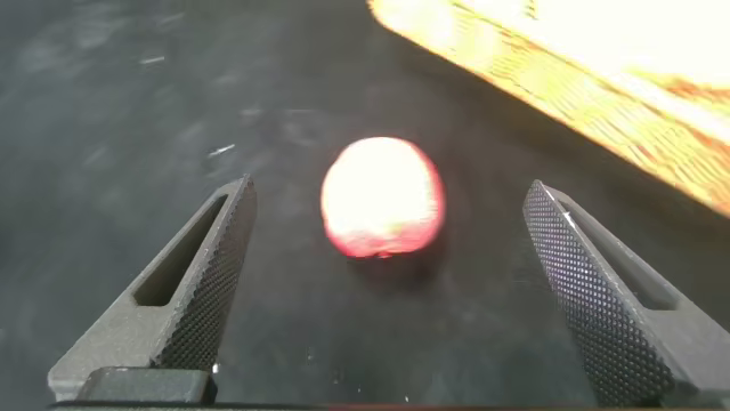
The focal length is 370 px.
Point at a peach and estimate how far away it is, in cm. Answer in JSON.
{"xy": [381, 196], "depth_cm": 19.2}
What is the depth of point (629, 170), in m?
0.24
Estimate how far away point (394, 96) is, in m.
0.26
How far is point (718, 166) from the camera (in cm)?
19.7
